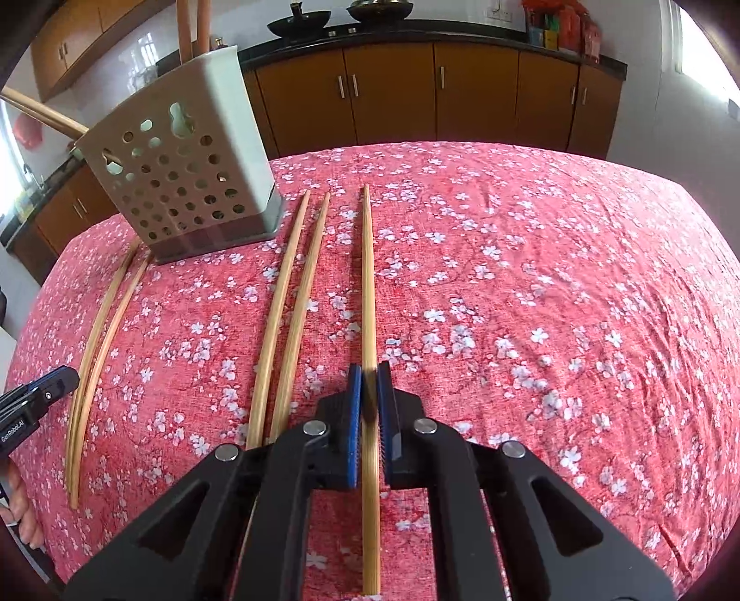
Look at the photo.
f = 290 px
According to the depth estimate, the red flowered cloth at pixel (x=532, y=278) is 6.2 in from the camera.
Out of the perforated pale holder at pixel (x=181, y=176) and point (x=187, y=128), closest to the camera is point (x=187, y=128).
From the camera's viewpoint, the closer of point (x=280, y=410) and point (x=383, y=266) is point (x=280, y=410).
